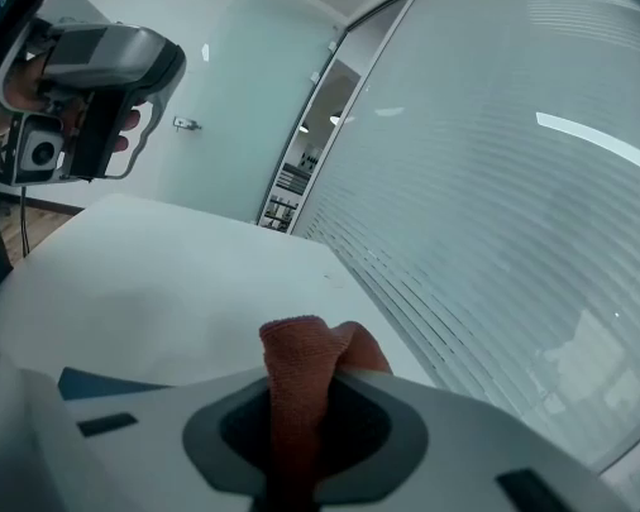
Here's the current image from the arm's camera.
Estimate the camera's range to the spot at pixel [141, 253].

8.6 inches

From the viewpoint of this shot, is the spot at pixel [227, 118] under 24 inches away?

no

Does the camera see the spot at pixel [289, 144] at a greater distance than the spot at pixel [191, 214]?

yes

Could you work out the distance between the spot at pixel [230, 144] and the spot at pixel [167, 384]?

65.4 inches

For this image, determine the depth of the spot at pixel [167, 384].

4.5 inches

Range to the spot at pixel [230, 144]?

51.7 inches

